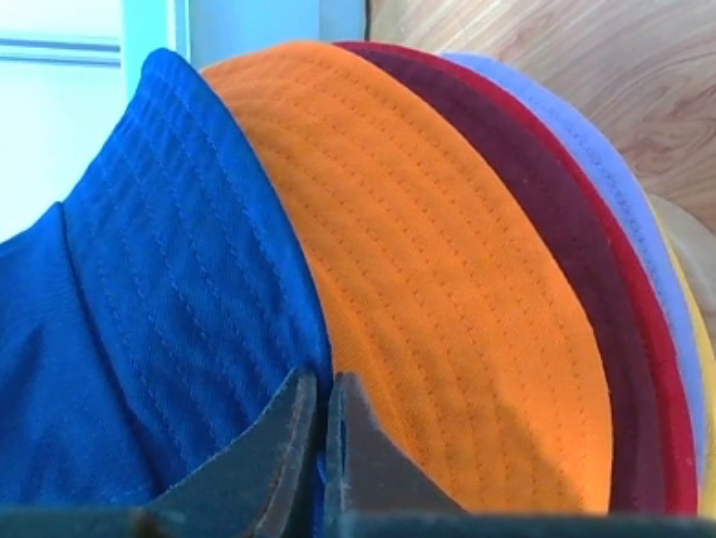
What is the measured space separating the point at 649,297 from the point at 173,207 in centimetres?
12.3

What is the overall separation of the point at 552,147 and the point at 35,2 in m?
0.888

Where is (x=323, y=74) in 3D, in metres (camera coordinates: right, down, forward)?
(-0.009, -0.053, 0.196)

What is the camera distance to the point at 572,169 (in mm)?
190

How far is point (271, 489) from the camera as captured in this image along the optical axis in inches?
3.29

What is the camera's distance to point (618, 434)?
18.0 cm

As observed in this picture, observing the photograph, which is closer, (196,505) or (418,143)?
(196,505)

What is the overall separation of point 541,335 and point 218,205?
0.083 meters

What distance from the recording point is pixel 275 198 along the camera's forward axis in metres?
0.159

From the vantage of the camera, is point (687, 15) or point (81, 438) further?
point (687, 15)

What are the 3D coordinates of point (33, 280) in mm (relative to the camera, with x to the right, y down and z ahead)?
(-86, 3, 188)

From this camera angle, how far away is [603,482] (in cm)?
17.4

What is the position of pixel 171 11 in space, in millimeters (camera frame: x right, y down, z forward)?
(-112, -154, 431)

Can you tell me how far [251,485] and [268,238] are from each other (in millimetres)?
80

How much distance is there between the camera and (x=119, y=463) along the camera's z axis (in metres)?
0.161

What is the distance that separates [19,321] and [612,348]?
15.2cm

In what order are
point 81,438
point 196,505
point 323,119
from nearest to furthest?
1. point 196,505
2. point 81,438
3. point 323,119

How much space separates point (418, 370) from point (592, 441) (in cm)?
4.8

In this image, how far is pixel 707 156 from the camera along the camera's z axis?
271 mm

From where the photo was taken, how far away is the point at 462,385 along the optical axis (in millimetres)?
167

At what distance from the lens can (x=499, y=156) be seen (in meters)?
0.192

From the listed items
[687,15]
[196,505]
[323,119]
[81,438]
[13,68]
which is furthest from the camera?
[13,68]

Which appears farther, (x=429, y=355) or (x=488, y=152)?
(x=488, y=152)
